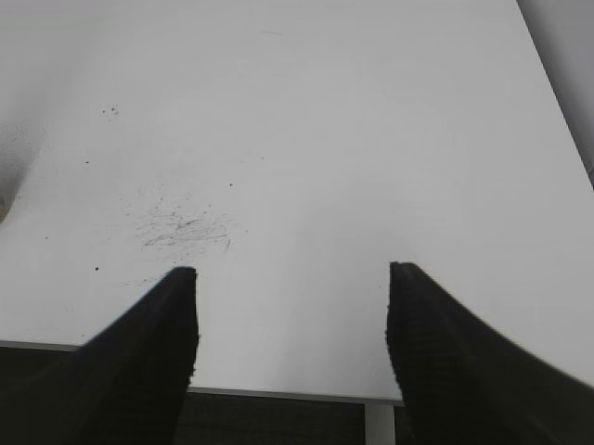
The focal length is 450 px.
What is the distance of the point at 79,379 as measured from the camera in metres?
0.071

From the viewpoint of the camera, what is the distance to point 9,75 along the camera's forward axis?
538mm

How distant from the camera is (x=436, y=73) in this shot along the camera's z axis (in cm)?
55.1

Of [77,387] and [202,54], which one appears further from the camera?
[202,54]

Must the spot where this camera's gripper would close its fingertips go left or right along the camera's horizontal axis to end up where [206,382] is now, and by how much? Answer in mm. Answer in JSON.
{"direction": "left", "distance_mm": 68}

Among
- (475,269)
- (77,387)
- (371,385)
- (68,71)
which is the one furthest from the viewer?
(68,71)

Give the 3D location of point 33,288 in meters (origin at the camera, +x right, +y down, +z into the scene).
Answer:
(-0.220, 0.069, 0.381)

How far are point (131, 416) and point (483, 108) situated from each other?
52.1 cm

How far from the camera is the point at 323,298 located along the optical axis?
0.380 metres

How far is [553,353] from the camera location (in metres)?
0.357

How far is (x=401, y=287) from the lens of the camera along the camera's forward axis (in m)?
0.106

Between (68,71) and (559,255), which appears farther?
(68,71)

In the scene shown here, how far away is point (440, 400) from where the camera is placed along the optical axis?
8.6 centimetres

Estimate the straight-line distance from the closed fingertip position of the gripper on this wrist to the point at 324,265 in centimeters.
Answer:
27.9

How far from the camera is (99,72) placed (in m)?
0.544

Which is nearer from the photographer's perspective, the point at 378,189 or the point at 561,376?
the point at 561,376

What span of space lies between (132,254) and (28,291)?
8.5 cm

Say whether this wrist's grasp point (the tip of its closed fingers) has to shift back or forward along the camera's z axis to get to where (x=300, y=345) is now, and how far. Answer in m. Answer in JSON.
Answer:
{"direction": "forward", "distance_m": 0.236}

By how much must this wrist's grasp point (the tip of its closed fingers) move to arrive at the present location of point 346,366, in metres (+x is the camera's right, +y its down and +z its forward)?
(0.037, 0.098, 0.227)

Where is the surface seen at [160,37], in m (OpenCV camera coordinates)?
(-0.177, -0.214, 0.585)

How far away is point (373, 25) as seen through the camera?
607 mm

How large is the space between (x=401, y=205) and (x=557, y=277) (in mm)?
145

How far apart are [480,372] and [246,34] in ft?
1.912

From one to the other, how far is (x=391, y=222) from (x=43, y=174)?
0.342m

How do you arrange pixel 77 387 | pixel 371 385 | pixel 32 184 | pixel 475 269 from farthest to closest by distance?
pixel 32 184 > pixel 475 269 > pixel 371 385 > pixel 77 387

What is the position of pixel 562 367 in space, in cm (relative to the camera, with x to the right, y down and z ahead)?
(20.1, 12.4, 35.1)

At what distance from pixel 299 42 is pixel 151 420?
0.559m
